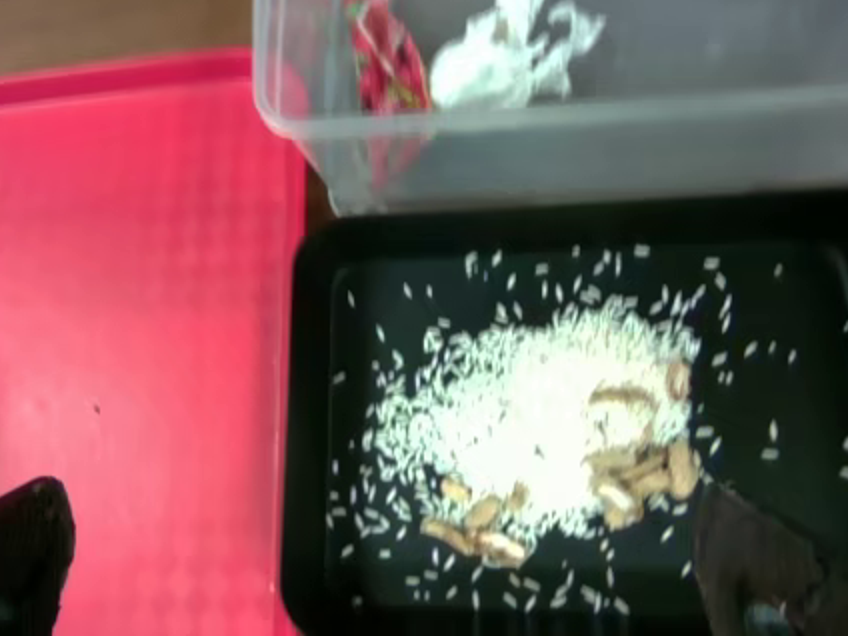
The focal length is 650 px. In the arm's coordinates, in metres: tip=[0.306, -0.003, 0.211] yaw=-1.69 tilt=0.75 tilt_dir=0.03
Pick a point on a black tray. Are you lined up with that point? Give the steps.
Black tray: pixel (843, 307)
Spot straight below the gripper: (447, 494)
Error right in the picture ≈ 0.185 m
Error up in the picture ≈ 0.083 m
Picture right, in the arm's axes = (cos(yaw), sin(yaw)) = (cos(-1.69), sin(-1.69)) = (-0.119, -0.993)
Picture up, in the arm's axes = (-sin(yaw), cos(yaw)) = (0.993, -0.119)
Move = error right × picture right + error up × picture up = 0.185 × (-0.119, -0.993) + 0.083 × (0.993, -0.119) = (0.060, -0.194) m
Goal = tip + move = (0.306, -0.003) + (0.060, -0.194) = (0.366, -0.197) m
Length of the move = √(0.060² + (-0.194)²) = 0.203 m
Lined up (within 0.02 m)? 0.203 ≥ 0.02, so no
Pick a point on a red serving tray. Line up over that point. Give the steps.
Red serving tray: pixel (49, 333)
Spot straight below the gripper: (447, 494)
Error right in the picture ≈ -0.220 m
Error up in the picture ≈ 0.083 m
Picture right, in the arm's axes = (cos(yaw), sin(yaw)) = (cos(-1.69), sin(-1.69)) = (-0.119, -0.993)
Picture up, in the arm's axes = (-sin(yaw), cos(yaw)) = (0.993, -0.119)
Move = error right × picture right + error up × picture up = -0.220 × (-0.119, -0.993) + 0.083 × (0.993, -0.119) = (0.109, 0.209) m
Goal = tip + move = (0.306, -0.003) + (0.109, 0.209) = (0.415, 0.206) m
Length of the move = √(0.109² + 0.209²) = 0.236 m
Lined up already (within 0.02 m)? 0.236 ≥ 0.02, so no
